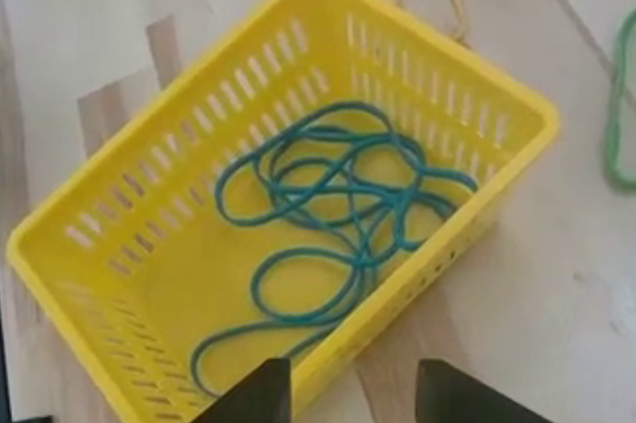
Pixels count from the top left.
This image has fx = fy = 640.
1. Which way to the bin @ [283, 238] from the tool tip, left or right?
With the gripper as reference, the bin @ [283, 238] sits to the left.
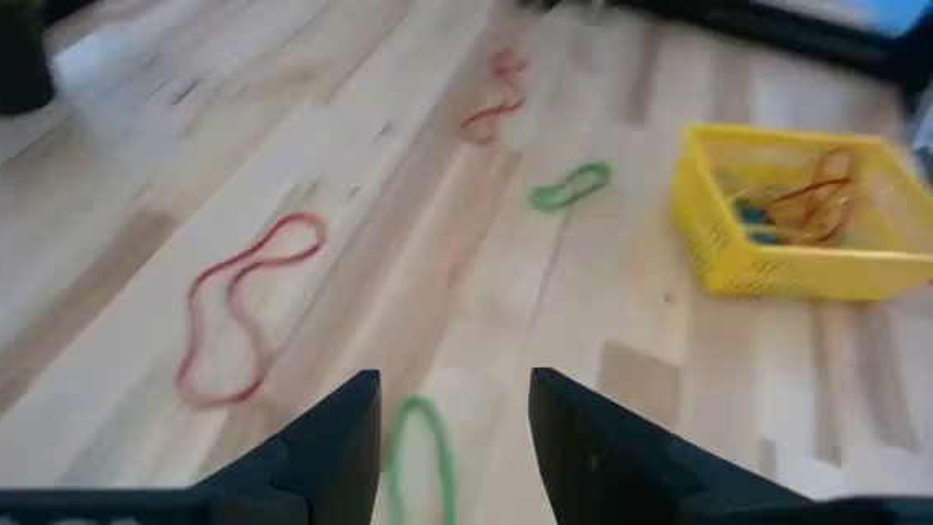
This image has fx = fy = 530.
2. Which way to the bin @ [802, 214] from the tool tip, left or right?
With the gripper as reference, the bin @ [802, 214] sits to the right.
